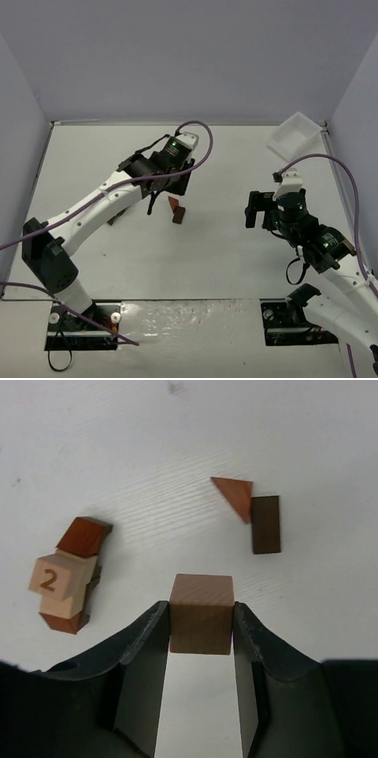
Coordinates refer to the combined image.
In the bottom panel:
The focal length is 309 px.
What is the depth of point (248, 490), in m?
0.298
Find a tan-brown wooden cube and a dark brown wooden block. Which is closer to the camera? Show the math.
Tan-brown wooden cube: at (202, 625), depth ≈ 14.2 cm
Dark brown wooden block: at (265, 523), depth ≈ 31.9 cm
Comparison: 14.2 < 31.9
Closer to the camera: tan-brown wooden cube
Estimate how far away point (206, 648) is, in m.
0.149
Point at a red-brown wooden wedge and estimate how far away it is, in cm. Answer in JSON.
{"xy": [234, 497], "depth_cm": 30.0}
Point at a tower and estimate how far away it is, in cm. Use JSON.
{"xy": [68, 586], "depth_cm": 25.8}
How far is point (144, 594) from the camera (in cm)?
34.8
